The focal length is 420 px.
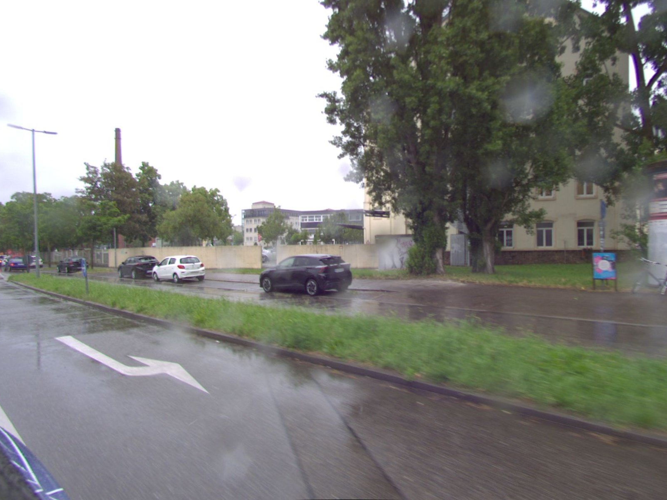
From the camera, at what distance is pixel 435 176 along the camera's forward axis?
55.5 ft

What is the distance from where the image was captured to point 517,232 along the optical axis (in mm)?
31676

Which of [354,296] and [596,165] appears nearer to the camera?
[354,296]

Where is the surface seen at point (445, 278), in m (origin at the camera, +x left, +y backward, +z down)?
(-4.84, -17.67, 1.20)

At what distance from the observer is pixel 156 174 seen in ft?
198

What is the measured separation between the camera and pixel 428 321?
60.8 ft

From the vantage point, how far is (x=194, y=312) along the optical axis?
29.5ft

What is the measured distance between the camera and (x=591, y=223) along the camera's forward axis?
30.6 m

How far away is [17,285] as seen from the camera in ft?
74.7

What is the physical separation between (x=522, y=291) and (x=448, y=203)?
4.51 meters

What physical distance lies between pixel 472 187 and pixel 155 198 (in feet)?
161

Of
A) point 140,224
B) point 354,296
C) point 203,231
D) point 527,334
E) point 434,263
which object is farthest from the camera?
point 140,224

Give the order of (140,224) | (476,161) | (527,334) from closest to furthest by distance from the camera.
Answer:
(476,161), (527,334), (140,224)

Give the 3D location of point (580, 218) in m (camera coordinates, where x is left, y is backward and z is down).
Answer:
(-18.67, -30.60, -2.33)

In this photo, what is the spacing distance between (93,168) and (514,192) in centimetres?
4946

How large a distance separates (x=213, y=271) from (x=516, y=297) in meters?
27.0

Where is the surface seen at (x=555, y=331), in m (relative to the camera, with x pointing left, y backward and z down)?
(-16.79, -30.82, 6.01)

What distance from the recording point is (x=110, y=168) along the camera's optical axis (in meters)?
51.3

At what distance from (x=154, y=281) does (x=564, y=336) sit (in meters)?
28.8

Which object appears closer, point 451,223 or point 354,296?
point 354,296

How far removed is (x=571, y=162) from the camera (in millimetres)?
16180

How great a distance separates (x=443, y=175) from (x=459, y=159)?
1.06 metres
